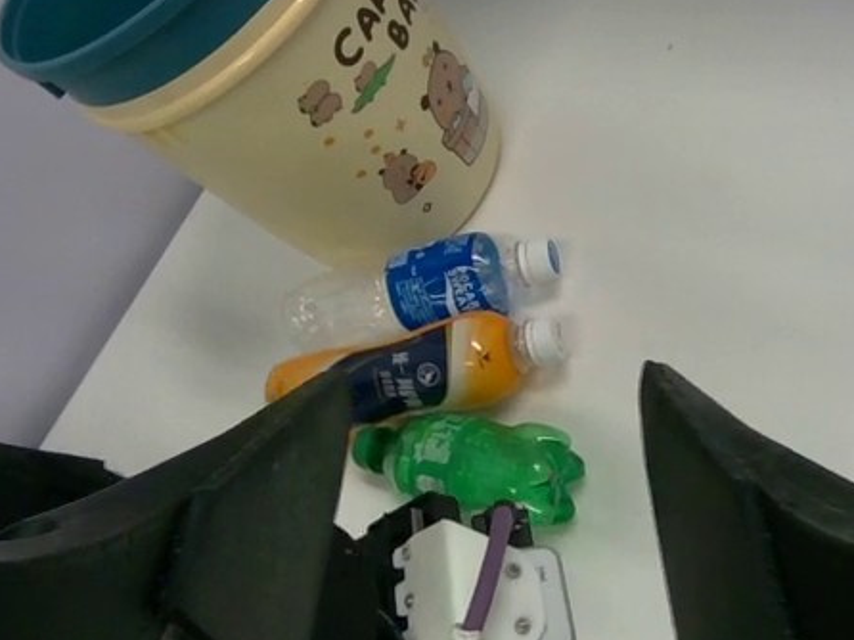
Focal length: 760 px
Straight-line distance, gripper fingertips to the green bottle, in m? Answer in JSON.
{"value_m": 0.302}

